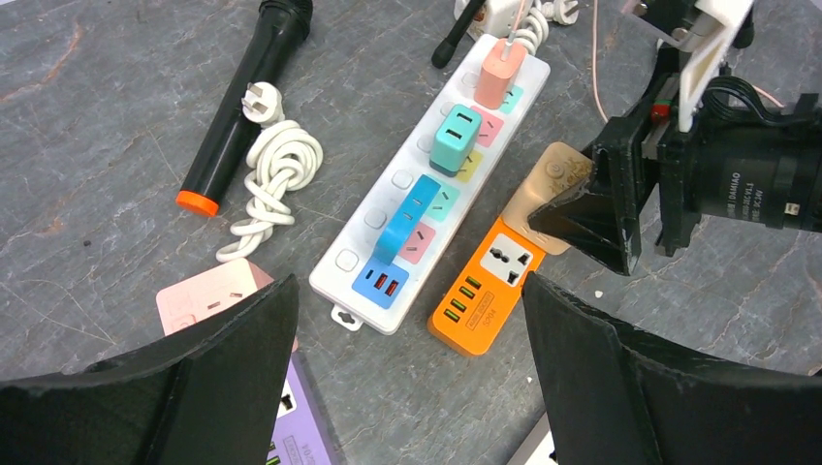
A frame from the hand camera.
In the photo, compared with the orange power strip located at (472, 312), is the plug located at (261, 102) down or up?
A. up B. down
A.
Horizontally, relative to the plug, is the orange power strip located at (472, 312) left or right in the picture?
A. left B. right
B.
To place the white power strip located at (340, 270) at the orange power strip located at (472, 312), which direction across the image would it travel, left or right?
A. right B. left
A.
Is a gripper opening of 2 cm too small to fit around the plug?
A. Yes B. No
A.
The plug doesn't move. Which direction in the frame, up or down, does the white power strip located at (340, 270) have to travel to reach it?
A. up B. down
A.
